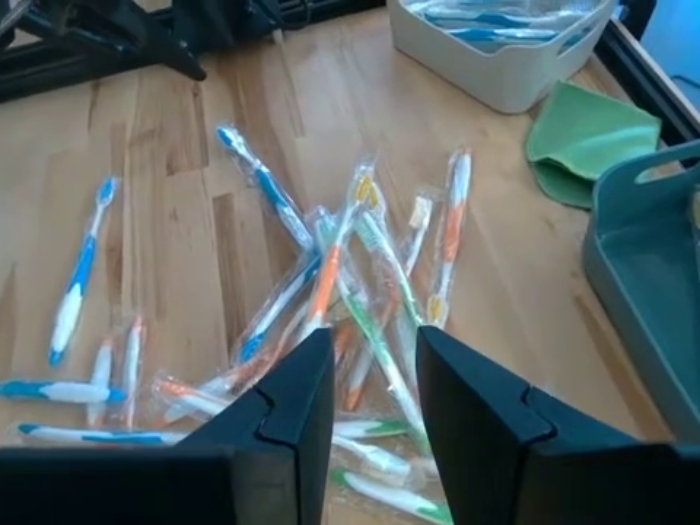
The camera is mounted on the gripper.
Find the distance between the dark teal bin at (678, 250) and the camera.
a: 248 millimetres b: 169 millimetres c: 115 millimetres d: 363 millimetres
d: 363 millimetres
What's the depth to the surface at (369, 48)?
a: 301 millimetres b: 175 millimetres c: 519 millimetres d: 101 millimetres
c: 519 millimetres
Along the viewing direction, how far away is the surface at (107, 234)?
a: 201 millimetres b: 432 millimetres c: 928 millimetres d: 94 millimetres
b: 432 millimetres
Camera-to-surface at (21, 248) range?
a: 434 millimetres b: 204 millimetres
a: 434 millimetres
Guess how far the surface at (605, 143) is from the lens.
a: 900 millimetres b: 601 millimetres c: 401 millimetres d: 1348 millimetres
c: 401 millimetres
How distant is the surface at (563, 263) from the dark teal bin at (678, 250)?
a: 84 millimetres b: 133 millimetres
a: 84 millimetres
